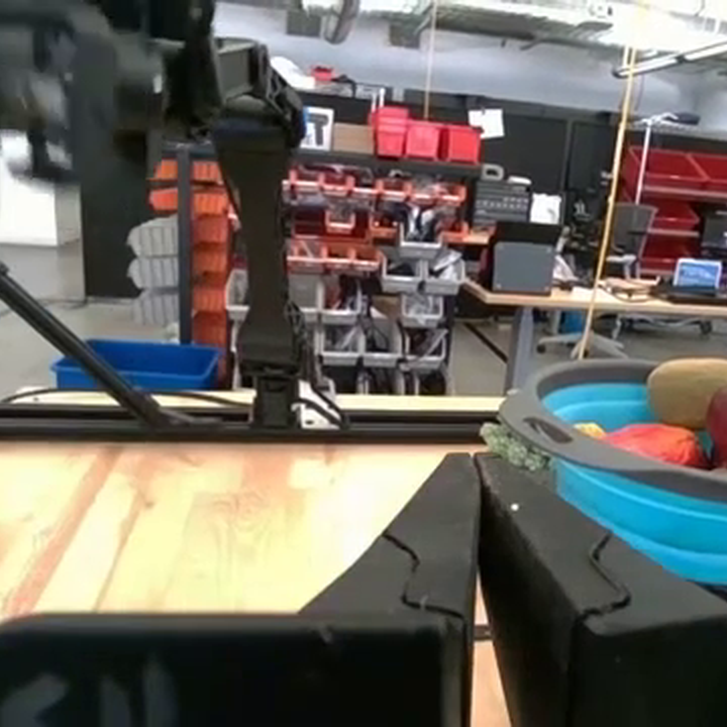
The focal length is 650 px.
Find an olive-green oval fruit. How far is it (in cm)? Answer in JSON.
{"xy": [683, 382], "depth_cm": 42.5}
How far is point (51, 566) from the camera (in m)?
0.541
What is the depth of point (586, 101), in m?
5.357
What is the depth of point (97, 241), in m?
4.164
